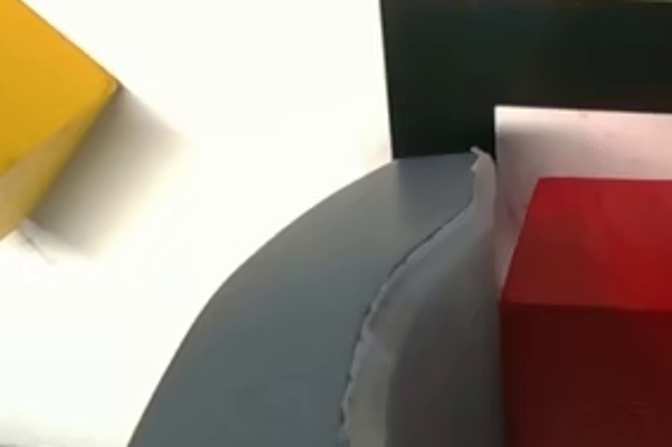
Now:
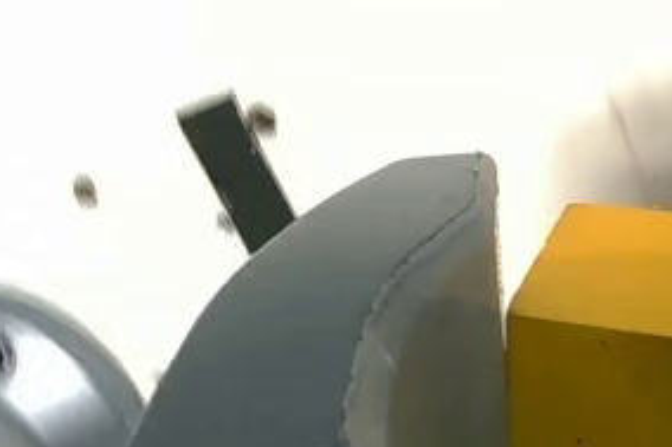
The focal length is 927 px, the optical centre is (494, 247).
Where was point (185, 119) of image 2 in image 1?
out of view
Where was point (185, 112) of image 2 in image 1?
out of view
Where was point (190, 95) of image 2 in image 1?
out of view
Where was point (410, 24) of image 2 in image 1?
out of view
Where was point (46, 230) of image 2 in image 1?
out of view
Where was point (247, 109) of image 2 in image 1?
out of view
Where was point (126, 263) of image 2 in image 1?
out of view
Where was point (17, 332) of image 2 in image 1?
out of view
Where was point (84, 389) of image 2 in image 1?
out of view
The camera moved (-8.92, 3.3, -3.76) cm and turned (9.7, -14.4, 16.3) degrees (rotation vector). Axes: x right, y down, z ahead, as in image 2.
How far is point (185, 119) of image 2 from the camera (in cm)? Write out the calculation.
Match in image 1: out of view, so can't triangulate
Depth by eye ~ 24.5 cm
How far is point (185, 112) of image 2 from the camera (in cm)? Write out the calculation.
Match in image 1: out of view, so can't triangulate
Depth by eye ~ 24.3 cm
